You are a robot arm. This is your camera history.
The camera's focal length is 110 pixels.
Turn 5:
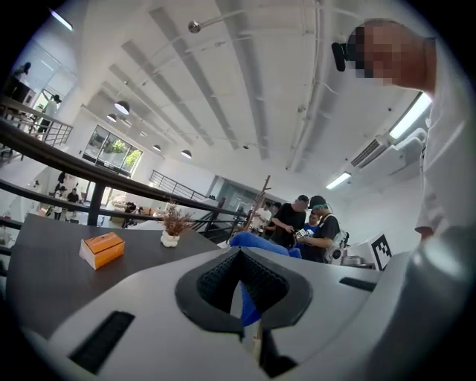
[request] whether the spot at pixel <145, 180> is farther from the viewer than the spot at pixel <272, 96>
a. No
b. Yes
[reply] b. Yes
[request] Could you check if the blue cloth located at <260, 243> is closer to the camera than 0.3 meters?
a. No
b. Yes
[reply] b. Yes
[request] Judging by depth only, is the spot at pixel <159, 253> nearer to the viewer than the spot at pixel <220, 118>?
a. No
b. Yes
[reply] b. Yes
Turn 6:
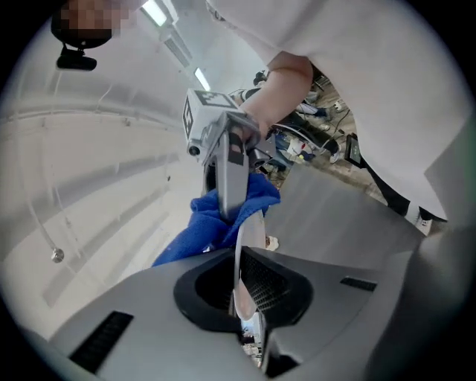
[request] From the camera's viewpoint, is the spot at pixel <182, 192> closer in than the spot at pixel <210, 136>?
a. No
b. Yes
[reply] a. No
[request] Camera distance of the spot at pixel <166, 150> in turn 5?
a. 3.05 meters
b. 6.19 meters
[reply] b. 6.19 meters
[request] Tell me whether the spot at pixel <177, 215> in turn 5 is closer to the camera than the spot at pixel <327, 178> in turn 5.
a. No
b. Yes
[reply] b. Yes
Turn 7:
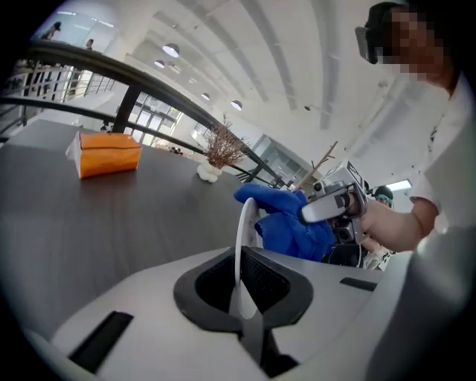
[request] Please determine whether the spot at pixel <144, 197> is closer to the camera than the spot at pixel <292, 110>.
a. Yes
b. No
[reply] a. Yes
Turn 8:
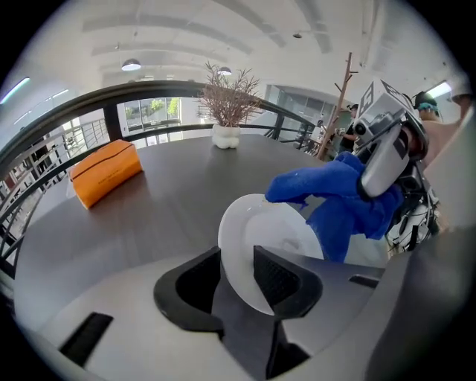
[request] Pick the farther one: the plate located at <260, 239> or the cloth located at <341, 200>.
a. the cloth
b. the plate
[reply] b. the plate
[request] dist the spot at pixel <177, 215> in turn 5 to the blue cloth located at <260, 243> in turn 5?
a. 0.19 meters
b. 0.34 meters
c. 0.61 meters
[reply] c. 0.61 meters
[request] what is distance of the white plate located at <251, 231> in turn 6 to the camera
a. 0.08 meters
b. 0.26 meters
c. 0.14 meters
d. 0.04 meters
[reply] c. 0.14 meters
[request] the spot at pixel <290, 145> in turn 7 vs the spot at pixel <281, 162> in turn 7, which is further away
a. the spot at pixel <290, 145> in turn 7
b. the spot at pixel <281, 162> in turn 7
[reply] b. the spot at pixel <281, 162> in turn 7
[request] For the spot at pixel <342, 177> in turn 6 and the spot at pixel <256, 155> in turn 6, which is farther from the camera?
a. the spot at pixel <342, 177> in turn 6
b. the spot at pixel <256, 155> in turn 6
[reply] a. the spot at pixel <342, 177> in turn 6
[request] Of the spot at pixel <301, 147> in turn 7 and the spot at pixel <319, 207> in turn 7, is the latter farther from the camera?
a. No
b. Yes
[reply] a. No
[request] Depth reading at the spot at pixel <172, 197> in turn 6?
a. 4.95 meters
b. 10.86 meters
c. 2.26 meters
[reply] a. 4.95 meters
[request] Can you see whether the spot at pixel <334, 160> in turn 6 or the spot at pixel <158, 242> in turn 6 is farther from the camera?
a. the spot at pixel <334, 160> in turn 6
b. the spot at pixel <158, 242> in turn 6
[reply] b. the spot at pixel <158, 242> in turn 6
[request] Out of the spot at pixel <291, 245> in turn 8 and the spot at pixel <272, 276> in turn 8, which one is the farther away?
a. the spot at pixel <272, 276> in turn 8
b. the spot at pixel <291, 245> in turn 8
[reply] b. the spot at pixel <291, 245> in turn 8
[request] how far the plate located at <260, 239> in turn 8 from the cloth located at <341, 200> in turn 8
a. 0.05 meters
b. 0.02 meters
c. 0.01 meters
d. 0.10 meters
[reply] d. 0.10 meters
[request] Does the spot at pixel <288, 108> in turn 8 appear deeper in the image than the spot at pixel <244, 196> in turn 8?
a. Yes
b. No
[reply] a. Yes
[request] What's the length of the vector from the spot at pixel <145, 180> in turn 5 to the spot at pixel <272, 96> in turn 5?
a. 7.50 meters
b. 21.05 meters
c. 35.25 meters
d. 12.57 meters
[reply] a. 7.50 meters
